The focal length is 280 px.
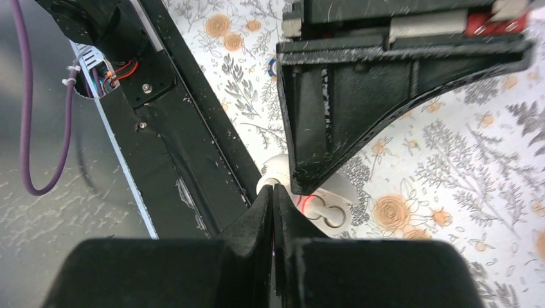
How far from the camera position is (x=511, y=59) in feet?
0.33

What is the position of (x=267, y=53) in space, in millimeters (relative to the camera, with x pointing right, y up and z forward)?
(-11, 147, 394)

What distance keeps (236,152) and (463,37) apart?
29.3cm

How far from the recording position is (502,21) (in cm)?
10.3

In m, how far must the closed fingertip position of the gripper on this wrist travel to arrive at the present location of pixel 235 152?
0.23

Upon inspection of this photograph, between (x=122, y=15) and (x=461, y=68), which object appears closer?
(x=461, y=68)

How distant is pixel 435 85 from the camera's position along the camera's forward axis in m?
0.12

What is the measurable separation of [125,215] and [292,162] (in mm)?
298

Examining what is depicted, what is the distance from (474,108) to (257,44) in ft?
0.97

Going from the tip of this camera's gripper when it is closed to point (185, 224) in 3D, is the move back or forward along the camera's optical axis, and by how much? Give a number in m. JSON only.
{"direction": "forward", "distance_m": 0.198}

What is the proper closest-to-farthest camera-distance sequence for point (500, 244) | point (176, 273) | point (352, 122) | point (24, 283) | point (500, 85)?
point (176, 273) < point (352, 122) < point (500, 244) < point (500, 85) < point (24, 283)

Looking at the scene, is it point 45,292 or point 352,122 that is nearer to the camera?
point 352,122

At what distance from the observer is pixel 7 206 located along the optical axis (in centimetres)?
39.3

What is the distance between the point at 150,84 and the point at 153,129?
68 mm

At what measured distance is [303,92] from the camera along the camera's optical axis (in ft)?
0.47

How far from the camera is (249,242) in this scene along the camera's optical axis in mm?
76

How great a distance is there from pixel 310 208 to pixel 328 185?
0.02 meters

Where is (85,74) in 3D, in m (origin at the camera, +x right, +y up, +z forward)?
(-0.298, 0.131, 0.432)

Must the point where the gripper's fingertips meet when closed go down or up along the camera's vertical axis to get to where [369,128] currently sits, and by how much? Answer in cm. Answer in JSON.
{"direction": "up", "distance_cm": 3.3}

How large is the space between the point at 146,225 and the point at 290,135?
285 millimetres

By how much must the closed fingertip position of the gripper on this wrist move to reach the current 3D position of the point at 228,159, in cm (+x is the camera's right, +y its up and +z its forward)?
(-6.1, 1.5, 21.9)

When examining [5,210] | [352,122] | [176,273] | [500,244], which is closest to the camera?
[176,273]

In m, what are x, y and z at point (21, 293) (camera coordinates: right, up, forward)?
(-0.330, -0.178, 0.359)

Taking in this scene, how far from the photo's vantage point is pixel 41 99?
43.0 centimetres

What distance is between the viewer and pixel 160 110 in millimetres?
396

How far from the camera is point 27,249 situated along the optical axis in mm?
372

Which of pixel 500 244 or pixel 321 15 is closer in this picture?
pixel 321 15
